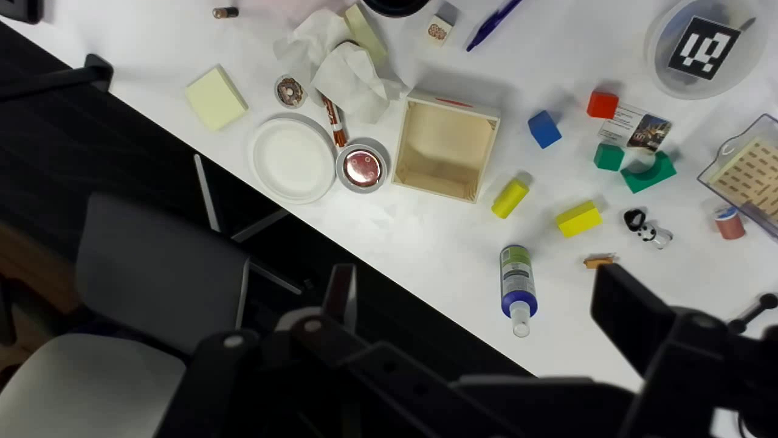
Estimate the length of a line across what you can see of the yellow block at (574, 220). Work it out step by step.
True size ≈ 6.3 cm
Opposite edges: (559, 229), (598, 209)
Apparent size = sqrt((598 - 559)^2 + (229 - 209)^2) = 44 px
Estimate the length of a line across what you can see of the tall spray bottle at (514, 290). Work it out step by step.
True size ≈ 4.9 cm
Opposite edges: (501, 291), (535, 290)
Apparent size = sqrt((535 - 501)^2 + (291 - 290)^2) = 34 px
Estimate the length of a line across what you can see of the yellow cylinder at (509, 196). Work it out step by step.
True size ≈ 6.2 cm
Opposite edges: (496, 213), (522, 183)
Apparent size = sqrt((522 - 496)^2 + (213 - 183)^2) = 40 px
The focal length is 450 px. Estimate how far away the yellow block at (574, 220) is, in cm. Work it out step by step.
Distance from the camera = focal length * true size / apparent size = 450 * 6.3 / 44 = 64.4 cm
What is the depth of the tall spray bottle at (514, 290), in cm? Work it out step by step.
Distance from the camera = focal length * true size / apparent size = 450 * 4.9 / 34 = 64.9 cm
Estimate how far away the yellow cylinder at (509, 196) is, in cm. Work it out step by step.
Distance from the camera = focal length * true size / apparent size = 450 * 6.2 / 40 = 69.8 cm
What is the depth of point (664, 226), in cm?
68.5
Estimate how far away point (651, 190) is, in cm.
66.4
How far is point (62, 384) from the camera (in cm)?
96.5
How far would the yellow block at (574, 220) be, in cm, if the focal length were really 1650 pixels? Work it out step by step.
Distance from the camera = focal length * true size / apparent size = 1650 * 6.3 / 44 = 236.2 cm
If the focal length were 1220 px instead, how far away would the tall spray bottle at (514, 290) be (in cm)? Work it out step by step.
Distance from the camera = focal length * true size / apparent size = 1220 * 4.9 / 34 = 175.8 cm
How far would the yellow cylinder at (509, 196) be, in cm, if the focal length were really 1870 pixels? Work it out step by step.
Distance from the camera = focal length * true size / apparent size = 1870 * 6.2 / 40 = 289.9 cm
